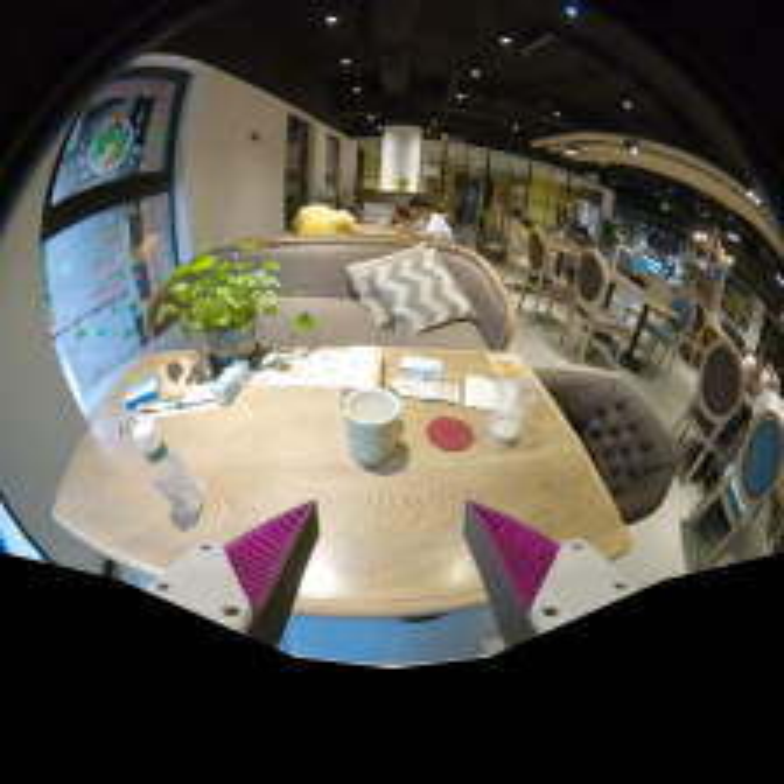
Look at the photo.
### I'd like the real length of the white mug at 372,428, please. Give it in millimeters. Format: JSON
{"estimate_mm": 124}

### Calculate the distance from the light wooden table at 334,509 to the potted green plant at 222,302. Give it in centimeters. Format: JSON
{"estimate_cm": 47.6}

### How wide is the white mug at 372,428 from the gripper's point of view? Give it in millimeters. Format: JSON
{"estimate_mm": 78}

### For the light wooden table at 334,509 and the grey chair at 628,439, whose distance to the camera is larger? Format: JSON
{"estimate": "grey chair"}

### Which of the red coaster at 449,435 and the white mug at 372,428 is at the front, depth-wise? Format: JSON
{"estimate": "white mug"}

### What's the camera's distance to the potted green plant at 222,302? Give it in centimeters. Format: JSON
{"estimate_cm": 56.0}

